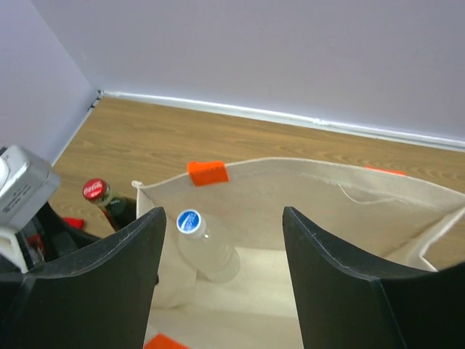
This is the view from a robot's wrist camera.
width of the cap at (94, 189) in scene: 27 millimeters.
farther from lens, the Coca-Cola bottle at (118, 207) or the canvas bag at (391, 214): The Coca-Cola bottle.
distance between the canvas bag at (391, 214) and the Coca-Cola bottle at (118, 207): 314 millimeters.
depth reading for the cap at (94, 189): 321 millimeters.
